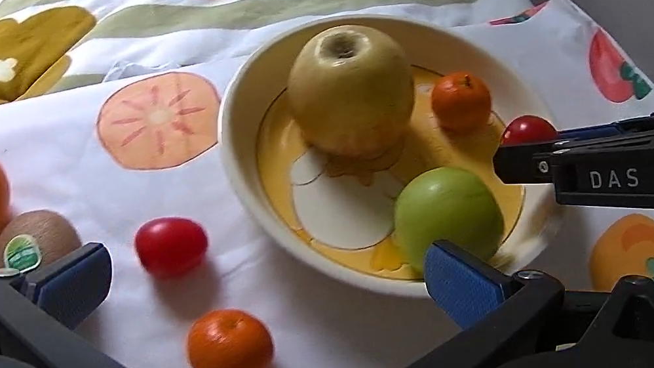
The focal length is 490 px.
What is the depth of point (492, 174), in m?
0.270
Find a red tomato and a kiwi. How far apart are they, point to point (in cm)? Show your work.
Red tomato: pixel (172, 244), depth ~ 22.5 cm
Kiwi: pixel (44, 232), depth ~ 21.2 cm
Offset in the image plane ~ 6.0 cm
Depth offset = 22.5 - 21.2 = 1.3 cm
Distance = sqrt(offset in the image plane**2 + depth offset**2) = sqrt(6.0**2 + 1.3**2) = 6.1 cm
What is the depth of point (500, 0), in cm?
67.6
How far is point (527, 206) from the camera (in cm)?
24.7
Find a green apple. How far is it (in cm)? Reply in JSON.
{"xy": [445, 203], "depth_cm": 20.3}
